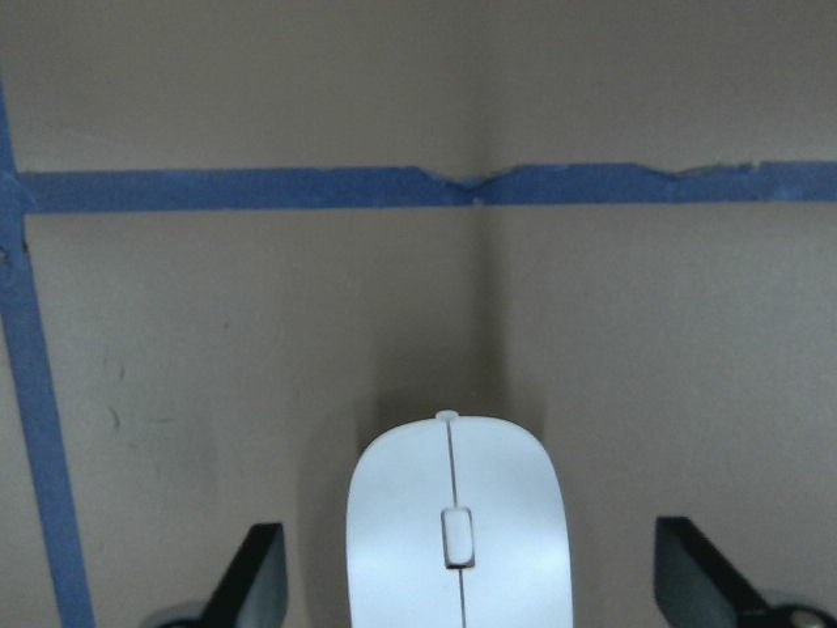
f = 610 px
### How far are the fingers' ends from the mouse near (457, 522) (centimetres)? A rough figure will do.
The gap is 1 cm.

